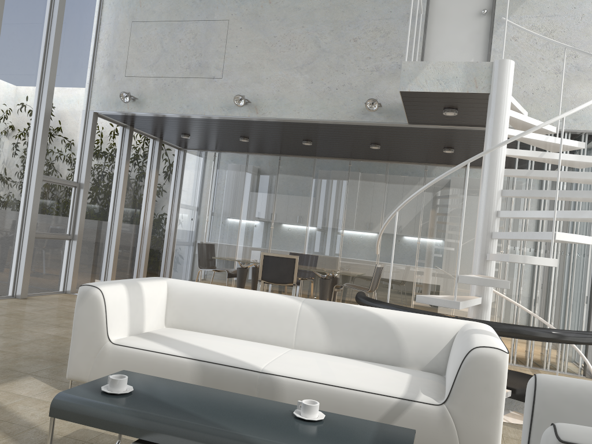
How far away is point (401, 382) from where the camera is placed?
2.91 meters

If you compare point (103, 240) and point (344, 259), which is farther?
point (344, 259)

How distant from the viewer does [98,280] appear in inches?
323

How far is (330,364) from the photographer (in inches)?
124

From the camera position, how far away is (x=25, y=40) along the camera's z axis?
6.38 m

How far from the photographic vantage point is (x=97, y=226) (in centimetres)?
803

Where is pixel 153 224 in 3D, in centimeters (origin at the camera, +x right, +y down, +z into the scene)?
(-266, 4, 957)

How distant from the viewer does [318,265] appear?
926cm

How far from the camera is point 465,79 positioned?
16.0ft

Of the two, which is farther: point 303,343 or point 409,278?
point 409,278

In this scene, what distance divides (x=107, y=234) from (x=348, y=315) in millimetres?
5882

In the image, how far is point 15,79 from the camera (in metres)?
6.30

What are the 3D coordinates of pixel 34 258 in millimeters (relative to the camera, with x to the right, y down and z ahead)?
(-3501, 491, 6862)

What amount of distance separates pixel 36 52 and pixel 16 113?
2.81 feet

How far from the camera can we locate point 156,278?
3.97 metres

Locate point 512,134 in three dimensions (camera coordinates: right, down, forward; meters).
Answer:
(2.05, -0.82, 4.85)

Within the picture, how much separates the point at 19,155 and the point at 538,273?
21.1 feet

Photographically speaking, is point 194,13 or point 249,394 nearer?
point 249,394

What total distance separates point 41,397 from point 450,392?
2.41 meters

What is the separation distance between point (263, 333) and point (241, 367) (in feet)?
2.22

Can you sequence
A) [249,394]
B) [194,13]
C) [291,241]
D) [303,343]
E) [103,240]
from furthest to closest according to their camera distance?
[291,241] → [103,240] → [194,13] → [303,343] → [249,394]

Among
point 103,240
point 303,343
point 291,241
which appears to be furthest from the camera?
point 291,241

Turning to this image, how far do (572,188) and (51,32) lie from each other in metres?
6.76
